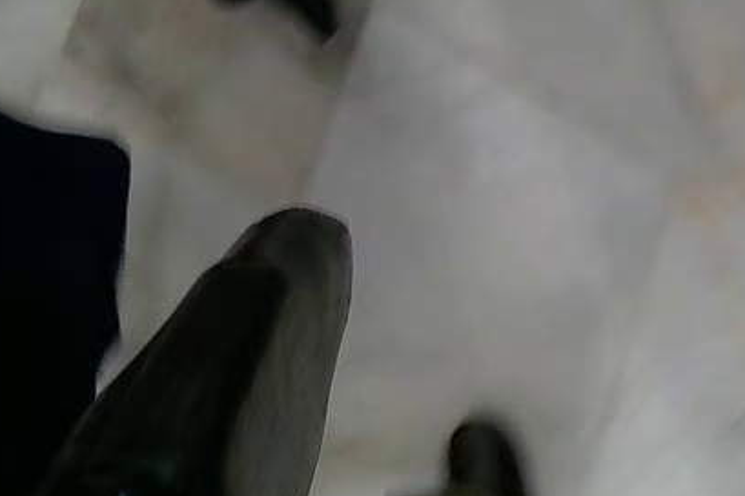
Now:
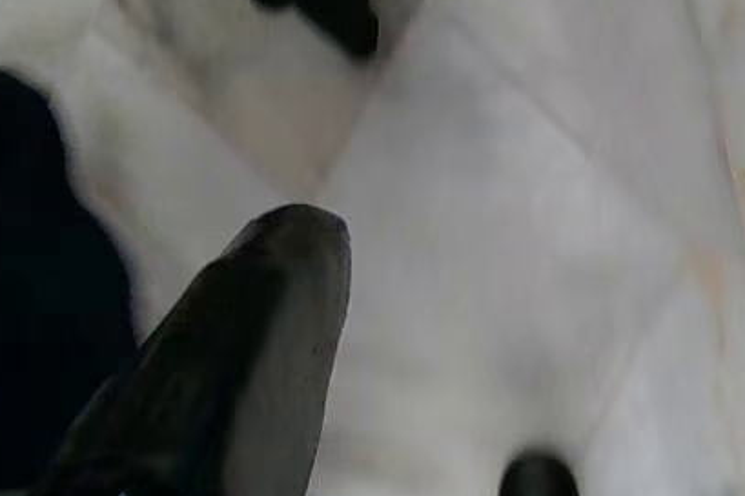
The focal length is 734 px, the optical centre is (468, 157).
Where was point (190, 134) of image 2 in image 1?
[166, 168]
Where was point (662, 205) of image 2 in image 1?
[637, 149]
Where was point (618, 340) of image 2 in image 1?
[620, 287]
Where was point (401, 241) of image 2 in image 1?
[392, 233]
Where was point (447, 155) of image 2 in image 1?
[422, 142]
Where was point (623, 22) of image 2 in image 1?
out of view
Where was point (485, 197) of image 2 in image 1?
[466, 175]
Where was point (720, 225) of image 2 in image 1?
[696, 158]
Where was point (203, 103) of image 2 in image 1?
[174, 136]
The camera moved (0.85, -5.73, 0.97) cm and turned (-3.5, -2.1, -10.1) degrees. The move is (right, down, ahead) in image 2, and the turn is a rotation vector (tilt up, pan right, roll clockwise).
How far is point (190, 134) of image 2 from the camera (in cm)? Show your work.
Match in image 1: (166, 168)
Lens distortion: small
Corrected for the turn = (166, 168) rotated by (3.5, 2.1, 10.1) degrees = (203, 73)
Disparity in y = 73 - 134 = -61 px
Pixels from centre = 73 - 157 = -84 px
Depth = (focal length · move down - pixels from centre · move ahead) / disparity = (734 · (-5.73) - (-84) · 0.97) / (-61) = (-4205.82 - (-81.48)) / (-61) = -4124.34 / (-61) = 67.6 cm
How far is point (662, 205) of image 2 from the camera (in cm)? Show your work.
Match in image 1: (637, 149)
Lens distortion: small
Corrected for the turn = (637, 149) rotated by (3.5, 2.1, 10.1) degrees = (668, 137)
Disparity in y = 137 - 205 = -68 px
Pixels from centre = 137 - 157 = -20 px
Depth = (focal length · move down - pixels from centre · move ahead) / disparity = (734 · (-5.73) - (-20) · 0.97) / (-68) = (-4205.82 - (-19.4)) / (-68) = -4186.42 / (-68) = 61.6 cm
